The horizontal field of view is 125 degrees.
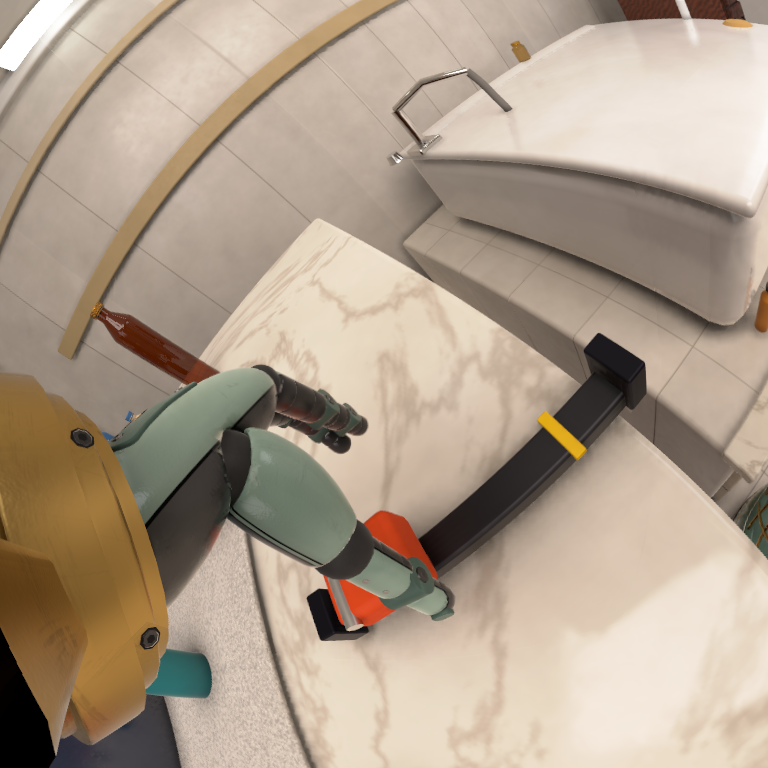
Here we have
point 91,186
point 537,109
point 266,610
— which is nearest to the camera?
point 266,610

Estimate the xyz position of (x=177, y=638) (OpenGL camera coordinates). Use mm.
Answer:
(-281, -346, -330)

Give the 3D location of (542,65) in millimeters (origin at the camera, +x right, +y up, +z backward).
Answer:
(706, 1418, -990)

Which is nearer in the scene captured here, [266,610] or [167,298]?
[266,610]

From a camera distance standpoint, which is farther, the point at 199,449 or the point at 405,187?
the point at 405,187

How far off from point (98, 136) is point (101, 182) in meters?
0.224

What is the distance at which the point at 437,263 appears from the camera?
4.905 ft

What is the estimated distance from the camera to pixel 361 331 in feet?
1.329

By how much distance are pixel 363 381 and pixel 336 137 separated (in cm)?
152.6

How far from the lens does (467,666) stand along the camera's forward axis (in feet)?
0.521

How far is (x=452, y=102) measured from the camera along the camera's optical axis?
4.604ft

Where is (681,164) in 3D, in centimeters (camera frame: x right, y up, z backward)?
(54.4, 40.1, -38.6)

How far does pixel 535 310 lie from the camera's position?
1007mm

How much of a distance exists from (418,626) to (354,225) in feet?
5.681

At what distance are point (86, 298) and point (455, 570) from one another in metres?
1.849

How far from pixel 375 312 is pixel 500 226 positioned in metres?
1.060

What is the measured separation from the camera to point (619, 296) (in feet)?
2.709

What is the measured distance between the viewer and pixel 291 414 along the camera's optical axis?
0.437ft

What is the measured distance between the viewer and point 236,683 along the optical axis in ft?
0.776

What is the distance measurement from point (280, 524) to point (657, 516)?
0.186 metres

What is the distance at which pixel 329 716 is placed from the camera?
0.600 feet

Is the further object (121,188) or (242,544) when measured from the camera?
(121,188)

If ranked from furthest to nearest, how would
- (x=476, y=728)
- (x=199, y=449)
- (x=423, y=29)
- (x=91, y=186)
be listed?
(x=423, y=29) > (x=91, y=186) > (x=476, y=728) > (x=199, y=449)
